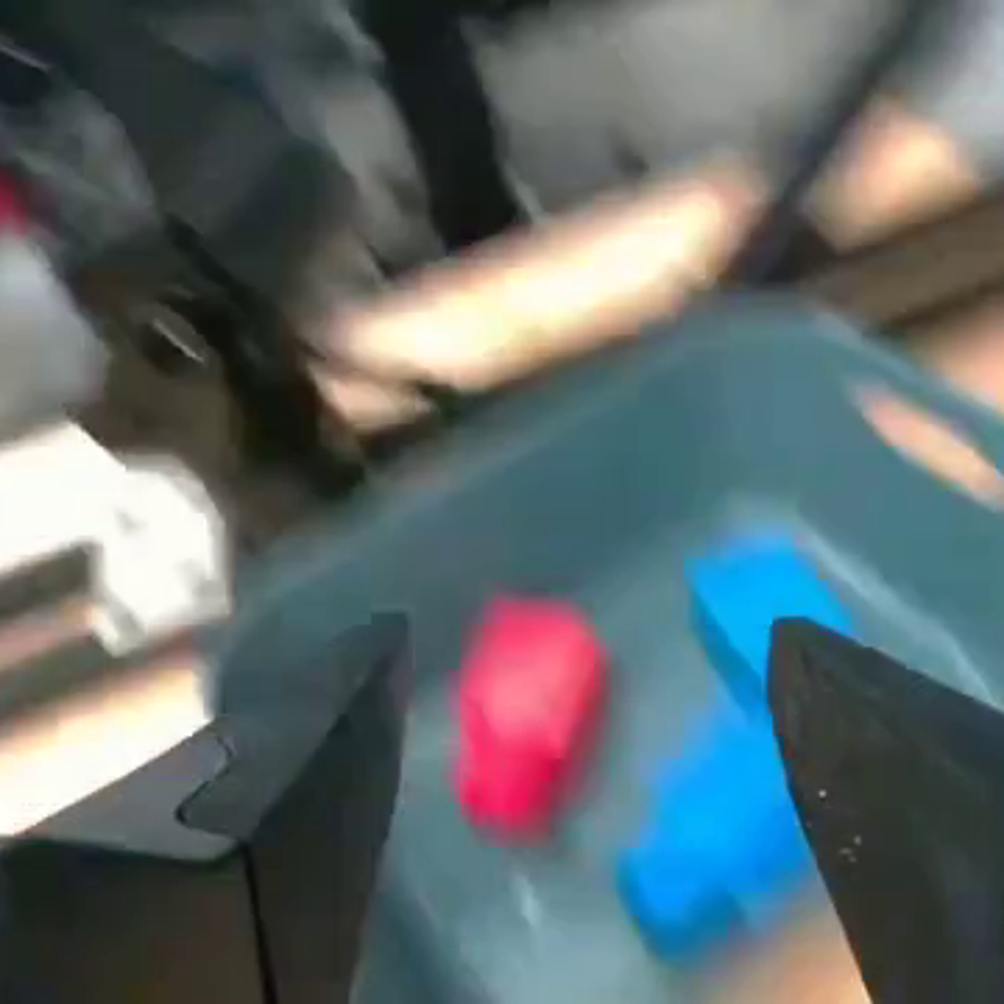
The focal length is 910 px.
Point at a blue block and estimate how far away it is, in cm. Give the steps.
Location: (757, 584)
Endpoints: (706, 653), (812, 571)
Apparent span = √((812 − 706)² + (653 − 571)²) = 134 px
True span ≈ 3.8 cm
Distance from the camera = focal length × true span / apparent span = 910 × 3.8 / 134 = 25.8 cm
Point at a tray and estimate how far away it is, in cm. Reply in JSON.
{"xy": [706, 442], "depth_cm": 29.3}
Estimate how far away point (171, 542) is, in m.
0.341
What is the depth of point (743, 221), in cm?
29.6
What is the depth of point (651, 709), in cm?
27.1
